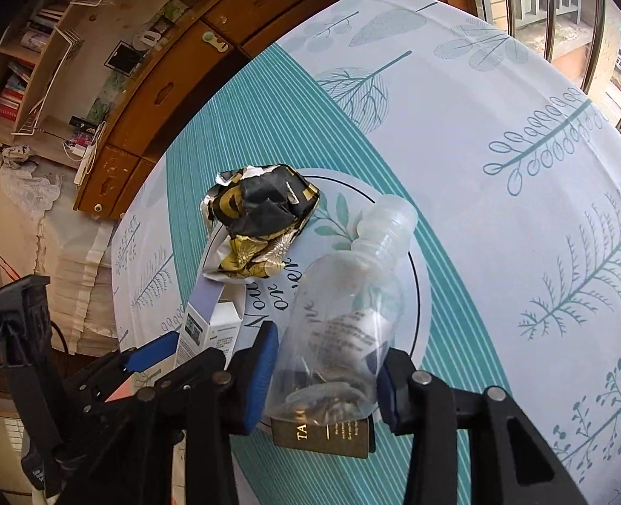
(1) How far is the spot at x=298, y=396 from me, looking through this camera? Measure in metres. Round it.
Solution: 0.09 m.
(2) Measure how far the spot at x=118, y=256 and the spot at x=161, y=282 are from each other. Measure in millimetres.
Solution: 207 mm.
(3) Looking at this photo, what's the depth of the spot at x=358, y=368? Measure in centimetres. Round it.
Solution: 9 cm.
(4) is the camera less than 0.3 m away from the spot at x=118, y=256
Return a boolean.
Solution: False
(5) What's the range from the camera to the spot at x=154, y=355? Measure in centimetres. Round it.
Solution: 18 cm.
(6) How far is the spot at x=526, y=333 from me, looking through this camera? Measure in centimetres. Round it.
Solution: 10 cm.
